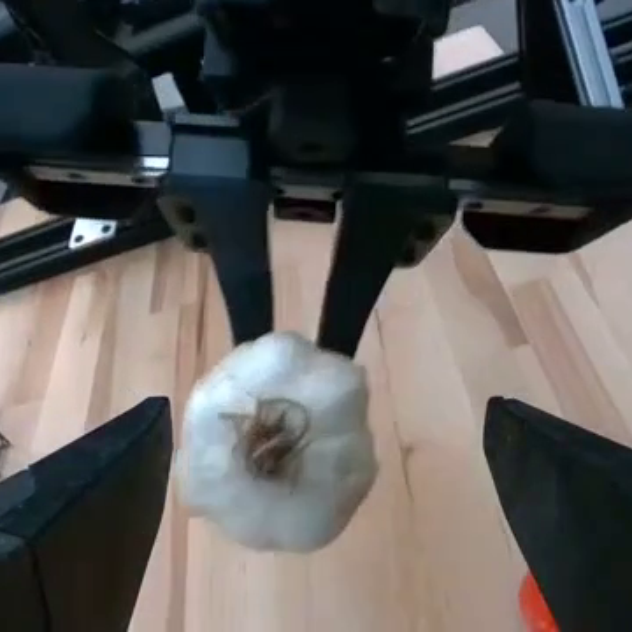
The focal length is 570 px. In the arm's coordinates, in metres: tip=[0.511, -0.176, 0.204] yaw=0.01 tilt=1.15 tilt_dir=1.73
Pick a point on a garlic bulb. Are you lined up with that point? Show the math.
Garlic bulb: pixel (276, 455)
Going straight down, the gripper lands at: (333, 424)
Gap right in the image ≈ -0.012 m
Gap up in the image ≈ -0.004 m
Image right, in the arm's axes = (cos(yaw), sin(yaw)) = (cos(0.01), sin(0.01)) = (1.000, 0.010)
Image up, in the arm's axes = (-sin(yaw), cos(yaw)) = (-0.010, 1.000)
Move = gap right × image right + gap up × image up = -0.012 × (1.000, 0.010) + (-0.004) × (-0.010, 1.000) = (-0.012, -0.004) m
Goal = tip + move = (0.511, -0.176) + (-0.012, -0.004) = (0.499, -0.180) m
Length of the move = √((-0.012)² + (-0.004)²) = 0.013 m
Lined up (within 0.02 m)? 0.013 < 0.02, so yes
